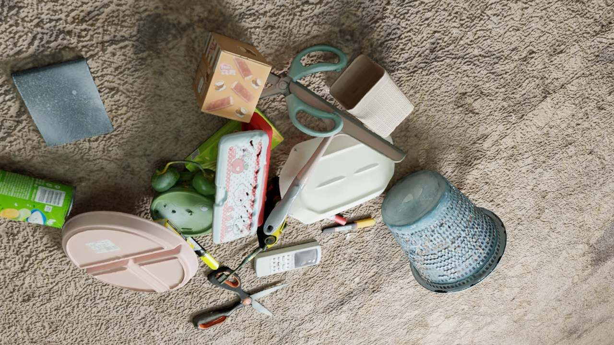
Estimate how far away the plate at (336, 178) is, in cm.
82.3
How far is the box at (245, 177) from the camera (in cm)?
71.2
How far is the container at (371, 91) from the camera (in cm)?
76.9
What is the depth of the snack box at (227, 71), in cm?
65.5
